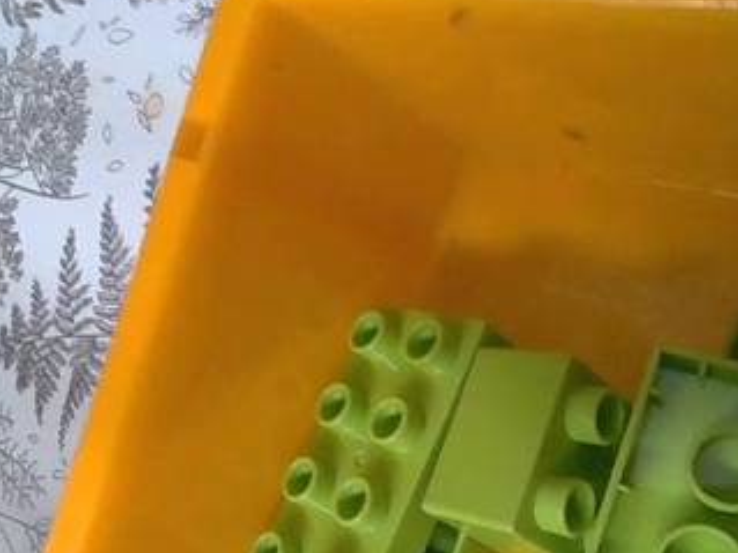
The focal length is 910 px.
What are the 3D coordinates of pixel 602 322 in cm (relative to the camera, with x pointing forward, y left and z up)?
(18.4, -4.5, -0.9)

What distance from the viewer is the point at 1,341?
11.25 inches

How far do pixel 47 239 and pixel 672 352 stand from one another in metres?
0.20

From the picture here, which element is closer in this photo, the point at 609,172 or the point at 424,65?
the point at 424,65

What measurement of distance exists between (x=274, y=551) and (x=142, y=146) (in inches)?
5.70

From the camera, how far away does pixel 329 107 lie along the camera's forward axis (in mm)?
162

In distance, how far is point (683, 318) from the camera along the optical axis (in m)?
0.18

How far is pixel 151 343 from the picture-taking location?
0.14m

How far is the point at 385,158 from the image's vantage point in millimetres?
176

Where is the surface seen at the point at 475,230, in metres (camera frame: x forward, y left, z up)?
(0.202, -0.022, 0.010)

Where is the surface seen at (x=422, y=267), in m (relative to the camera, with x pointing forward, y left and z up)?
(0.197, -0.011, 0.002)

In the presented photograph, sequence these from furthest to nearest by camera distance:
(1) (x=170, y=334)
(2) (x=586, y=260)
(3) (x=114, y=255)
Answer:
(3) (x=114, y=255) → (2) (x=586, y=260) → (1) (x=170, y=334)

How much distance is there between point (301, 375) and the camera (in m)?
0.17

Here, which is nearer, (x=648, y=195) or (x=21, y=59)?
(x=648, y=195)

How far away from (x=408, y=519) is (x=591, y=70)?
7.9cm

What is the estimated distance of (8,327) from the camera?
28.5 cm

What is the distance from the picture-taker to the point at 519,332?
0.627 feet

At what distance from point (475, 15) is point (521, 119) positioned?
36 mm

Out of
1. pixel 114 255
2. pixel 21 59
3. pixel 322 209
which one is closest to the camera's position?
pixel 322 209

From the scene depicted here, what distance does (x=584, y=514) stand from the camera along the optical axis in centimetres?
15.0

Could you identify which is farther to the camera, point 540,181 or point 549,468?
point 540,181

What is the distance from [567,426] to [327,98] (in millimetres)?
69

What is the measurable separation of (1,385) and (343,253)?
0.530ft
